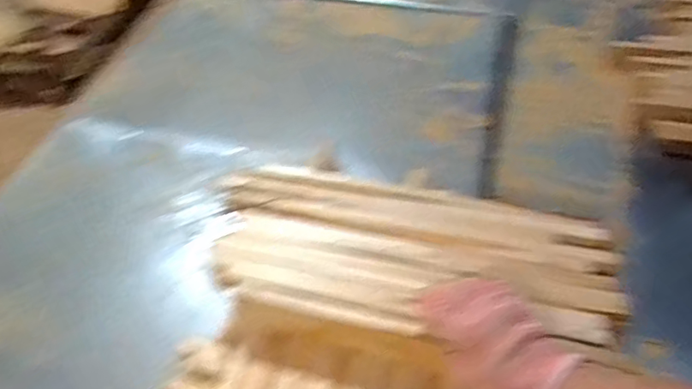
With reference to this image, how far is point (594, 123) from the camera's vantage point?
1.157 metres

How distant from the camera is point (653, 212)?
108.8 cm

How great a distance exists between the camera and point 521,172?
3.990 ft

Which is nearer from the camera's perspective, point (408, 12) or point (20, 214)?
point (20, 214)

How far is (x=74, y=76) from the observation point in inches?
91.61

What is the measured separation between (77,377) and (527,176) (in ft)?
3.113

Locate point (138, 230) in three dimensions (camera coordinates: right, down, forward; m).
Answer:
(-0.403, 0.069, 1.057)

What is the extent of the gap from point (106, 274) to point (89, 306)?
0.227 feet

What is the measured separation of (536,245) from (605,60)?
0.867 metres

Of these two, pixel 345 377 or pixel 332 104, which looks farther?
pixel 332 104

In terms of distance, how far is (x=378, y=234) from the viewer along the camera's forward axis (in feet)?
2.386

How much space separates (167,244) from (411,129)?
0.554 metres

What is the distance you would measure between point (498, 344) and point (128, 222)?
0.796 meters

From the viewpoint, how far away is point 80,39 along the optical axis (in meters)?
2.437

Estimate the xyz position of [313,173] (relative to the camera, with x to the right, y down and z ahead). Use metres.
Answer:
(-0.048, -0.030, 0.789)

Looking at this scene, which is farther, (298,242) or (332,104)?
(332,104)

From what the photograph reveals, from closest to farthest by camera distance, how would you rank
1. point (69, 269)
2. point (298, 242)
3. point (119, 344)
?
point (298, 242) → point (119, 344) → point (69, 269)

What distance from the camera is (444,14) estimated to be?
1.393 metres

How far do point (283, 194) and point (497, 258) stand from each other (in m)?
0.301

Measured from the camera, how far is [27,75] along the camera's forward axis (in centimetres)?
207.0

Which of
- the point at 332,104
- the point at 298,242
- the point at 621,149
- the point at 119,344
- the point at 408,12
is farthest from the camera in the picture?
the point at 408,12

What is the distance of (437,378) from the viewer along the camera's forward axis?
642mm

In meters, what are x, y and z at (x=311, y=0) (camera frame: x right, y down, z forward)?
(-0.105, -0.589, 1.654)
